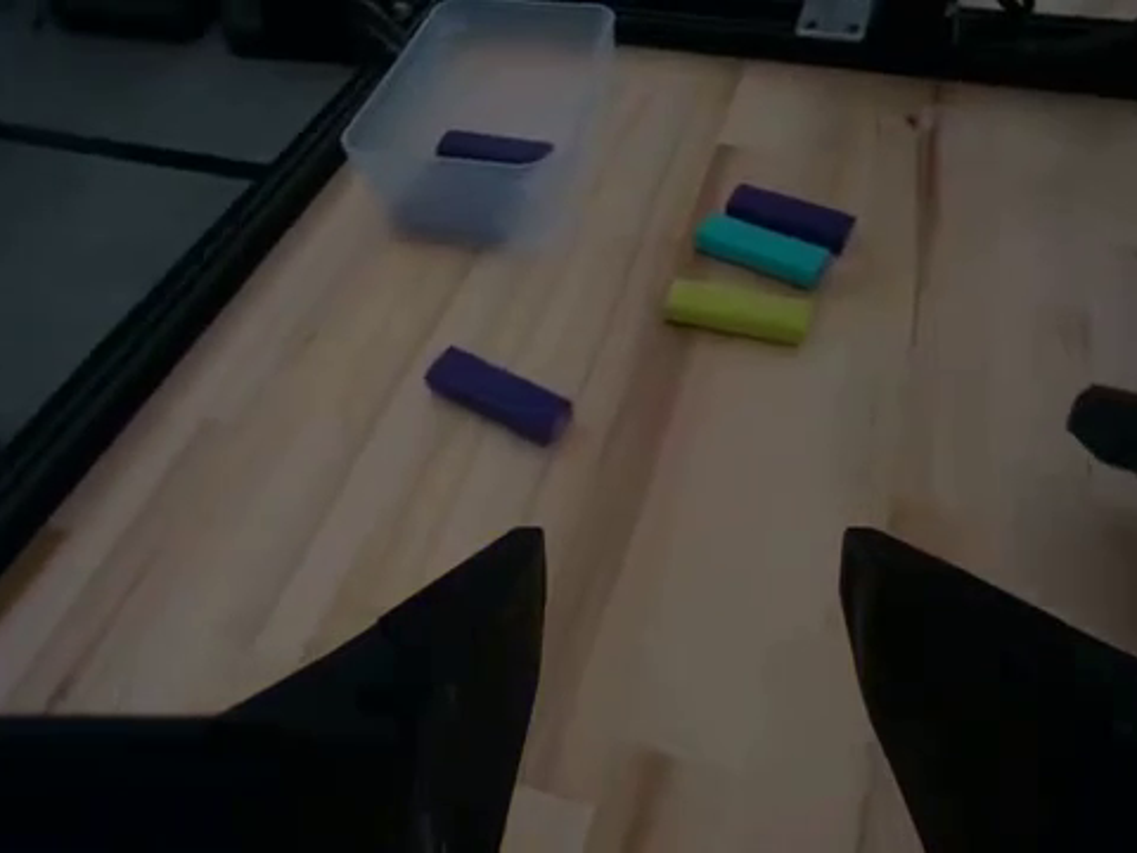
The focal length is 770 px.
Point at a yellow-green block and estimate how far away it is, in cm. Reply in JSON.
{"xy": [728, 309], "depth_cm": 41.3}
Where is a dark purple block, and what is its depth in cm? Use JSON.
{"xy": [508, 399], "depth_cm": 38.1}
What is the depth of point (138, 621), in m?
0.333
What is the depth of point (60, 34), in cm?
240.6
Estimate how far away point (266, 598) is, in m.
0.337
